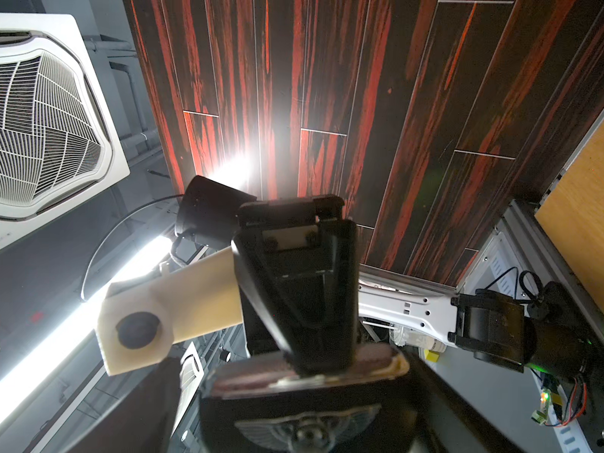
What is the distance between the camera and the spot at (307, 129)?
61.1 cm or so.

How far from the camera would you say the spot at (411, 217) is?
Maybe 65.7 cm.

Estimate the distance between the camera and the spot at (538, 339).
Roughly 34.7 cm from the viewpoint.

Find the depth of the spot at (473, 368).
59.1 cm.

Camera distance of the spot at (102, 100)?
Somewhere near 174.3 cm.

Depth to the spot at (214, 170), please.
The camera is 75.9 cm from the spot at (214, 170).

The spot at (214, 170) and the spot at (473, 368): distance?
roughly 80.4 cm

